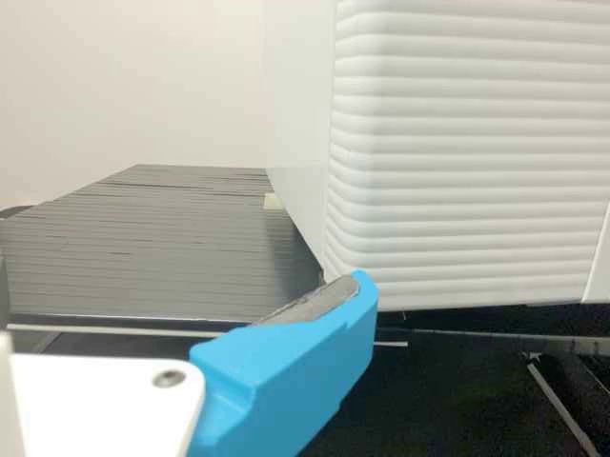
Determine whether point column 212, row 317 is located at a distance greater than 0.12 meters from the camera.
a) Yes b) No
a
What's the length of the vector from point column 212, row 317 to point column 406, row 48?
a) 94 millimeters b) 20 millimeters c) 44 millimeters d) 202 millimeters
d
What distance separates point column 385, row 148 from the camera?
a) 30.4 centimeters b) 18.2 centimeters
b
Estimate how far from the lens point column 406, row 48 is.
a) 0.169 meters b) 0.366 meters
a
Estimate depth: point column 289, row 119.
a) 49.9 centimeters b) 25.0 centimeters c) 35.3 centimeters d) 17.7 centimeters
c
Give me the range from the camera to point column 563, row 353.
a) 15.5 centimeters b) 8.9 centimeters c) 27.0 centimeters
c
